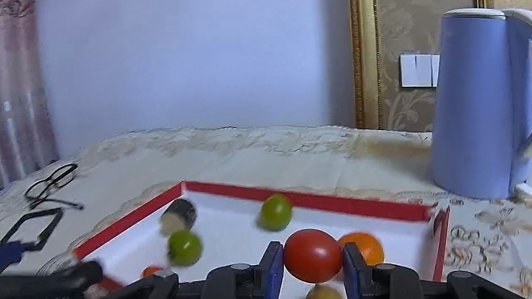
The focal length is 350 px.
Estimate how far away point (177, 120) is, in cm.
109.8
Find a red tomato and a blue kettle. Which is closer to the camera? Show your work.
Red tomato: pixel (311, 250), depth ~ 12.9 cm
Blue kettle: pixel (487, 133), depth ~ 37.1 cm
Compare the depths: 12.9 < 37.1
Closer to the camera: red tomato
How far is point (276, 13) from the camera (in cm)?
96.4
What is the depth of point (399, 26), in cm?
86.3
